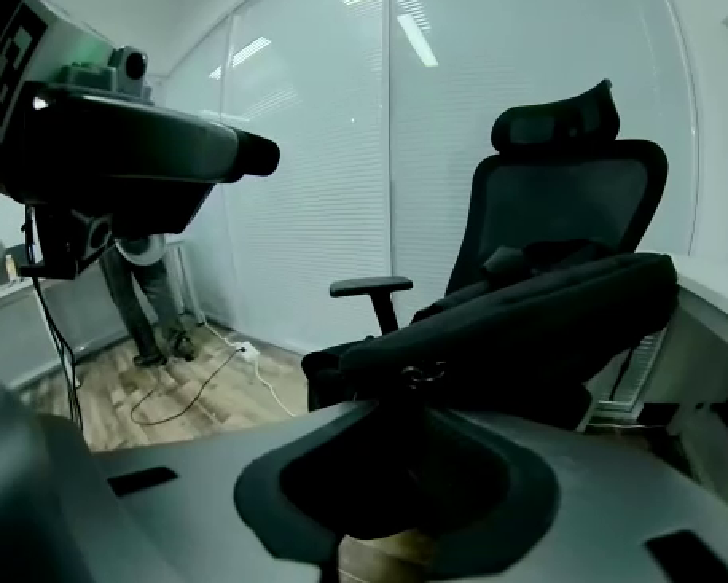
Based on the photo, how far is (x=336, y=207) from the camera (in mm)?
1068

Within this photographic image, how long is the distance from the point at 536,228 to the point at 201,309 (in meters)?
2.589

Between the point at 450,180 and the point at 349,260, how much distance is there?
569 mm

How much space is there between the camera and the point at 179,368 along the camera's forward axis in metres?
1.582

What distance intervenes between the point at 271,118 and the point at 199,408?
1.704 meters

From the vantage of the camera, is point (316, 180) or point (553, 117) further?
point (316, 180)

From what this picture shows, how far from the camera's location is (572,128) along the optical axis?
0.354 meters

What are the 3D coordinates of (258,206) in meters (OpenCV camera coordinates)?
(-0.617, -0.483, 1.317)

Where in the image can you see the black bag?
(523, 316)

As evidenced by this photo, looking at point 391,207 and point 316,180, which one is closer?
point 391,207

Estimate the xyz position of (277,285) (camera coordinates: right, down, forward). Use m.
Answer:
(-0.520, -0.031, 1.441)

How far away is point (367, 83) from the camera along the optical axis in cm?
80.9

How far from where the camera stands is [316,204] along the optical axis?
3.670 ft

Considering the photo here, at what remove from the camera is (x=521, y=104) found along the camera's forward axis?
0.577 m

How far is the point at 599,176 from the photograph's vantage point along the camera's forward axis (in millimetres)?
317

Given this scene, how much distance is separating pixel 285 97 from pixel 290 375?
5.057 ft

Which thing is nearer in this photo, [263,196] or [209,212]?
[263,196]

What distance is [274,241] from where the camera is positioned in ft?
4.384
